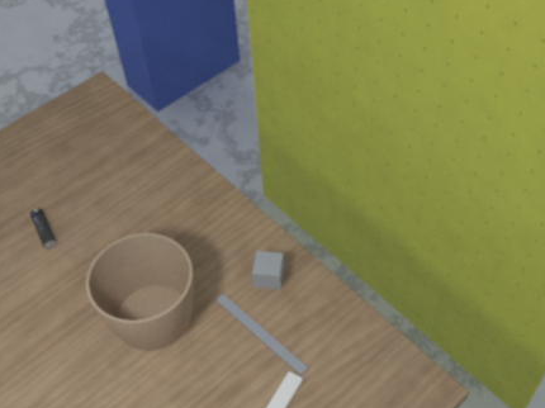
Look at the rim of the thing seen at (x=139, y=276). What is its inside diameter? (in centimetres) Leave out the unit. 13.5
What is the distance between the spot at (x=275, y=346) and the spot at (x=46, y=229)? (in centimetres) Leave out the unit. 41.0
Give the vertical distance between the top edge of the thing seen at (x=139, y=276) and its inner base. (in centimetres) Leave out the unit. 11.4
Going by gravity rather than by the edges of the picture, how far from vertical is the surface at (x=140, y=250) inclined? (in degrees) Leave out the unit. 5
